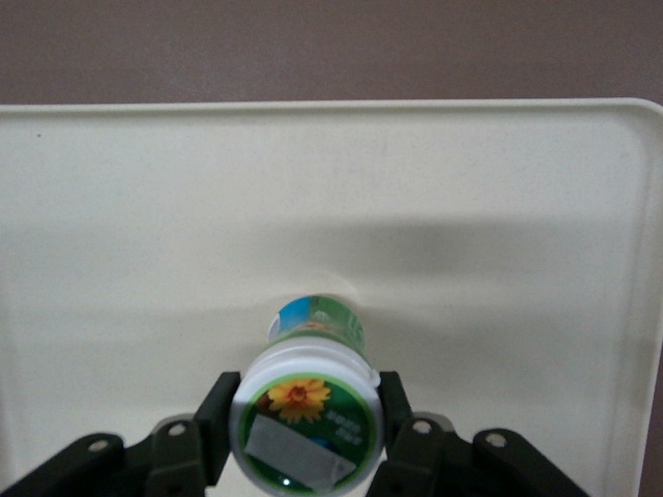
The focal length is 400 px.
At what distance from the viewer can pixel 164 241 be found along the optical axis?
0.707 feet

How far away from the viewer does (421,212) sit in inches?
8.26

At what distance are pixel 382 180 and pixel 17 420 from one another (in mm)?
259

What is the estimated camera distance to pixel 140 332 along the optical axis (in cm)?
22.6

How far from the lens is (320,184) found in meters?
0.21

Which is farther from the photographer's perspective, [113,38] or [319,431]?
[113,38]

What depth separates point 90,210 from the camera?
0.21 meters

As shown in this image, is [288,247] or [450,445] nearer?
[450,445]

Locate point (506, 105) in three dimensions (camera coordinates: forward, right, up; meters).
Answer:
(0.197, 0.084, 0.072)

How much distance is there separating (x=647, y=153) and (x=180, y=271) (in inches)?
9.91

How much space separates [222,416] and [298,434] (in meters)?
0.03

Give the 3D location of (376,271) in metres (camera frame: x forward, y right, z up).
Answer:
(0.216, 0.022, -0.012)

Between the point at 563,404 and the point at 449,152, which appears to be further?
the point at 563,404

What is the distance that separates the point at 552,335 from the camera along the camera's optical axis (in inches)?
8.72

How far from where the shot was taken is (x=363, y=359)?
0.14 m

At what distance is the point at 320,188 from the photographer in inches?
8.21

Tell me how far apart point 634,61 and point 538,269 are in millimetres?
112
